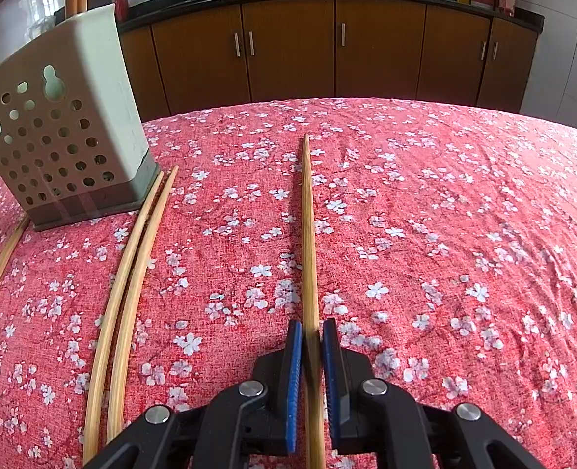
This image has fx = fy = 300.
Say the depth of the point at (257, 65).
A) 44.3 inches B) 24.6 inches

A

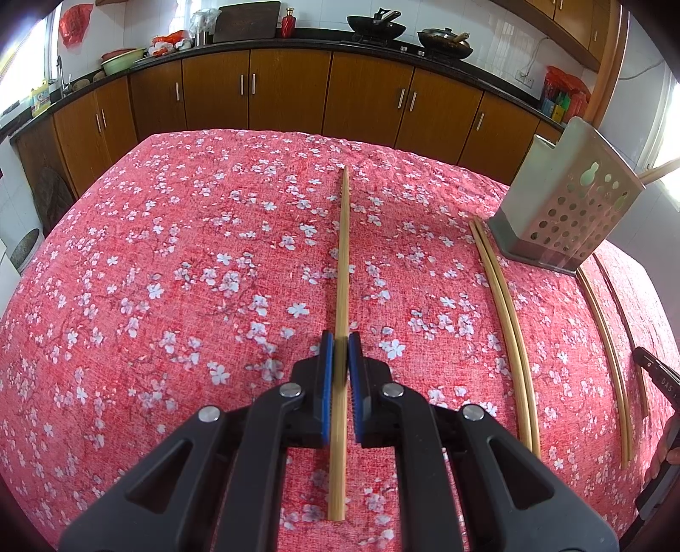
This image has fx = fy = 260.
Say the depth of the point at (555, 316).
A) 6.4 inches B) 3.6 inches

A

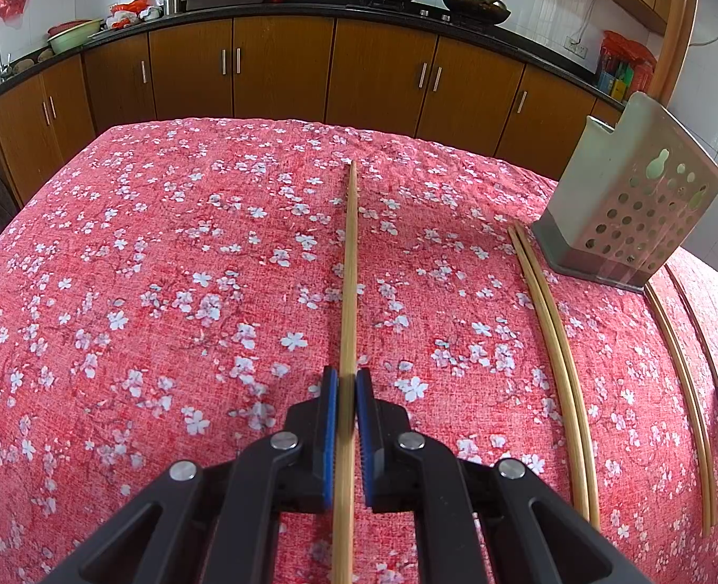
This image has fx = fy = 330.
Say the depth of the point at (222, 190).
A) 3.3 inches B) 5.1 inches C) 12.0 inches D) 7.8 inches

D

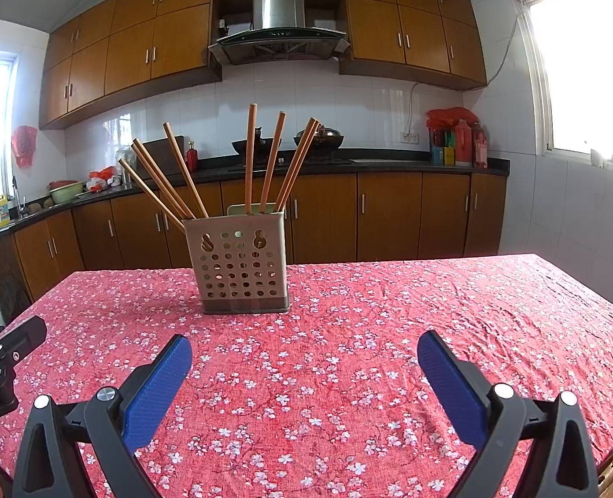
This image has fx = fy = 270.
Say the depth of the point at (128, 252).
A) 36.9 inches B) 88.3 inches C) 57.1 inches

C

